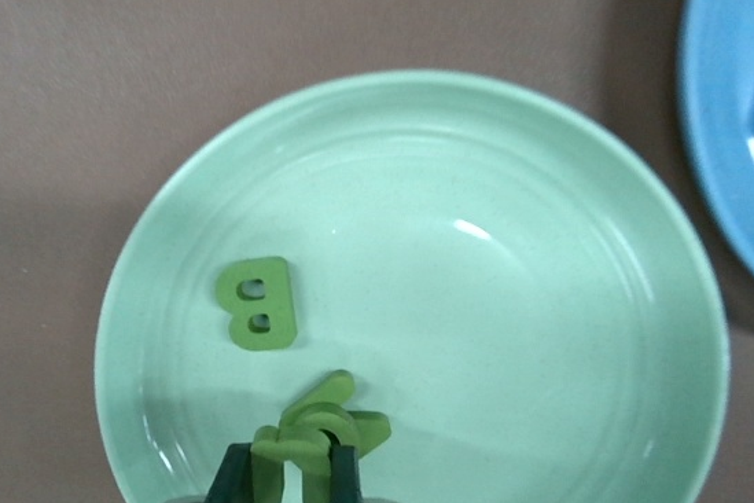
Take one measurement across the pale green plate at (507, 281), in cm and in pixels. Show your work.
Actual size ≈ 18.8 cm
Opposite edges: (116, 267), (727, 371)
Apparent size = √((727 - 116)² + (371 - 267)²) = 620 px
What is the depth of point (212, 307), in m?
0.187
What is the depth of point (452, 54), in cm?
17.3
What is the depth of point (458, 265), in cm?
18.2
